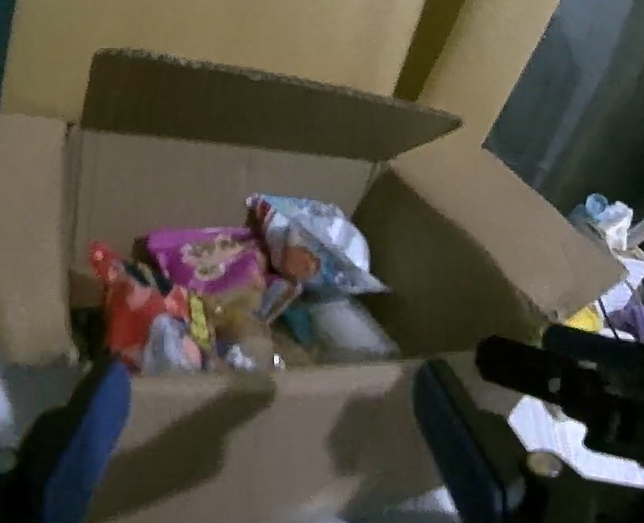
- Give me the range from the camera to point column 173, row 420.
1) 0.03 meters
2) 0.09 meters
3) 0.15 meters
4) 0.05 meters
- 3
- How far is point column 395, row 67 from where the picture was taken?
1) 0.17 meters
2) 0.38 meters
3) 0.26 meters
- 2
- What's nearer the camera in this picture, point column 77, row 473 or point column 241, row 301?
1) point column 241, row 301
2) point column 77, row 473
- 2
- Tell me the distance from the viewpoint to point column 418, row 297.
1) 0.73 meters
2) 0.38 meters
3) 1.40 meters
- 2
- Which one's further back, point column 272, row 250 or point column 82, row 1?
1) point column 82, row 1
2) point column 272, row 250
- 2
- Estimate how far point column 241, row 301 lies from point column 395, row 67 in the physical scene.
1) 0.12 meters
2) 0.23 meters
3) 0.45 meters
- 2
